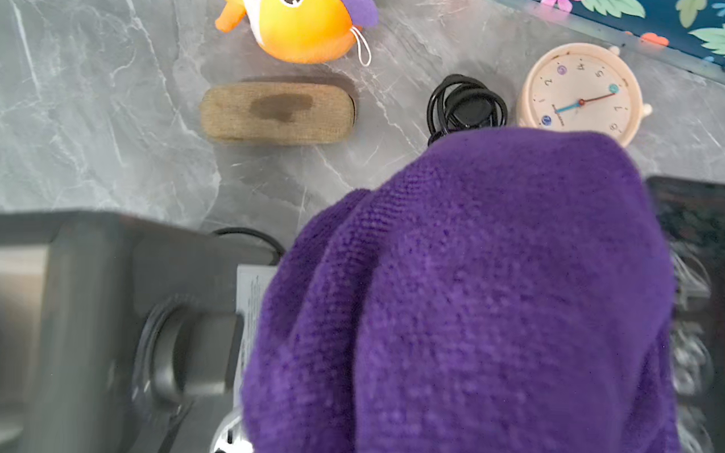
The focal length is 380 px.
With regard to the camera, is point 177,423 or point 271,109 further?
point 271,109

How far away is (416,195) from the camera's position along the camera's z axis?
0.064 metres

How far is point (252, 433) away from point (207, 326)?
135 millimetres

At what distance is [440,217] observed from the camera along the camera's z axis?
60 mm

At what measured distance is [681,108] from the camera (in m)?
0.403

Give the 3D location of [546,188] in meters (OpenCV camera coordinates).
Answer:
(0.030, -0.006, 0.058)

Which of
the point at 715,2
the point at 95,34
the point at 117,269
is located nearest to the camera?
the point at 117,269

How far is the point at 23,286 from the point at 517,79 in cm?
45.0

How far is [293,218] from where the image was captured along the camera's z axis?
0.431 meters

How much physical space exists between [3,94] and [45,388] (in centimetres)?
50.5

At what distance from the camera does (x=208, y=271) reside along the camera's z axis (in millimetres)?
222

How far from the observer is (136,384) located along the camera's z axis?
16.3 cm

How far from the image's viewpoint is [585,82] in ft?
1.272

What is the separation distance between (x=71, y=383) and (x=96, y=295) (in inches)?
1.11

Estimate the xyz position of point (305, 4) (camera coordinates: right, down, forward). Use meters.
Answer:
(-0.052, -0.197, 0.360)

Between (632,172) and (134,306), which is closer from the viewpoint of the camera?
(632,172)

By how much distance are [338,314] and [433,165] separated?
0.093 feet

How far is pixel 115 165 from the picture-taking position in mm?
464

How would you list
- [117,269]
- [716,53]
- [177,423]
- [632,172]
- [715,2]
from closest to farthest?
[632,172] → [117,269] → [177,423] → [715,2] → [716,53]

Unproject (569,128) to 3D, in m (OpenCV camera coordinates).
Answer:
(0.225, -0.100, 0.387)

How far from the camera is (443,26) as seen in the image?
447mm

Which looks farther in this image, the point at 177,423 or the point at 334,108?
the point at 334,108

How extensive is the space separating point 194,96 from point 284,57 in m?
0.136
